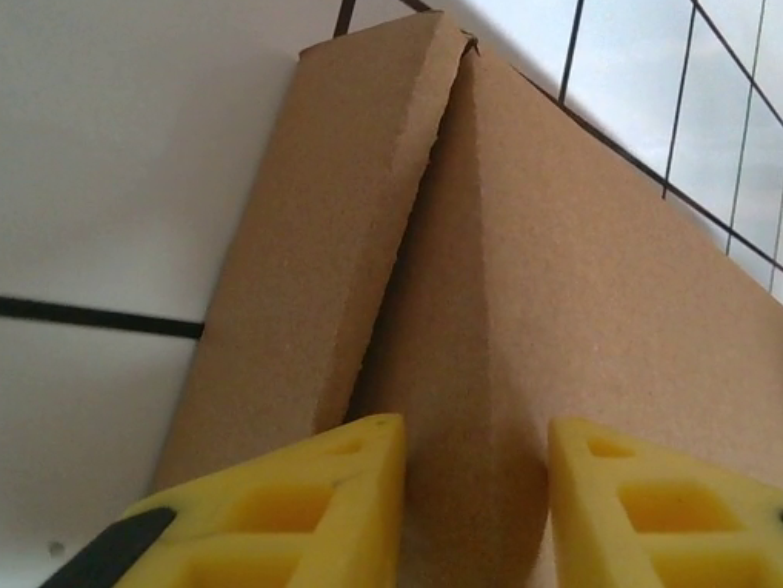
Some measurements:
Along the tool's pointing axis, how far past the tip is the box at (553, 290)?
3.0 cm
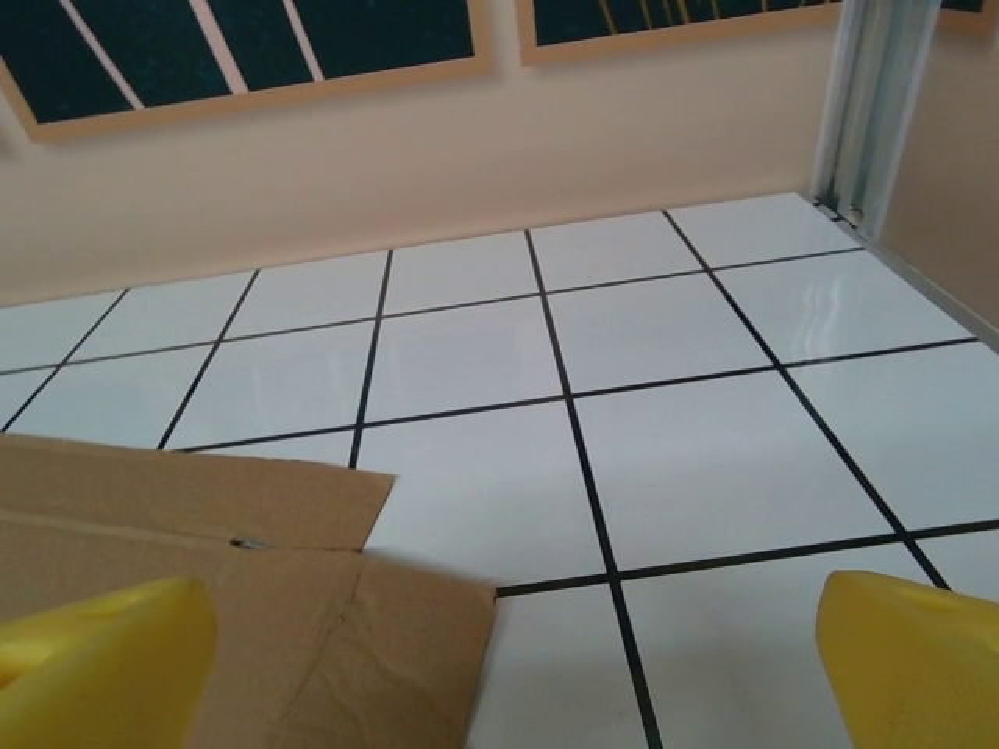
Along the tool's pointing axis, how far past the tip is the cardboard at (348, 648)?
7.2 cm
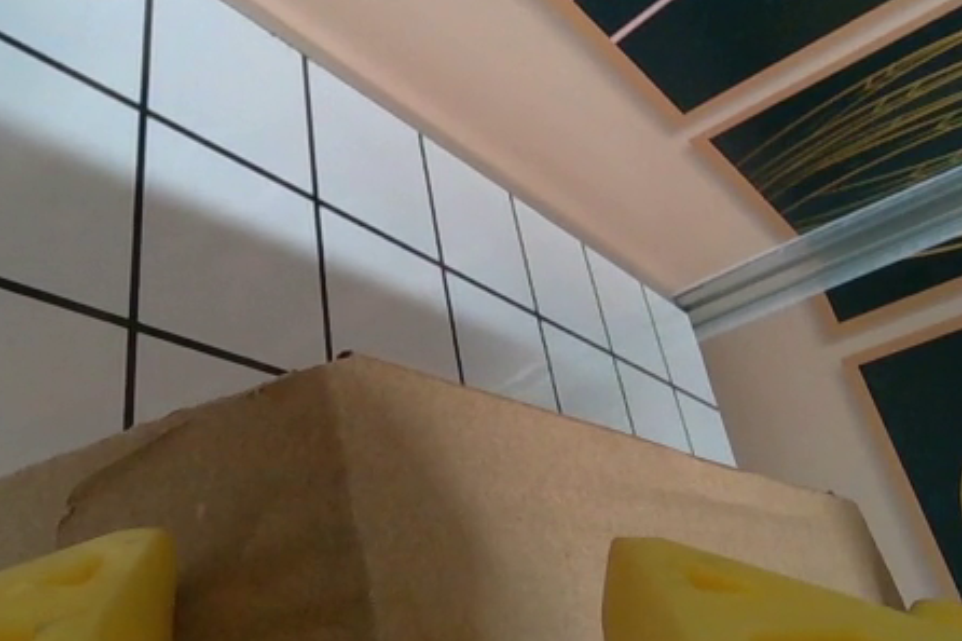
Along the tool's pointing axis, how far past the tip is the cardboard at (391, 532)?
1.1 cm
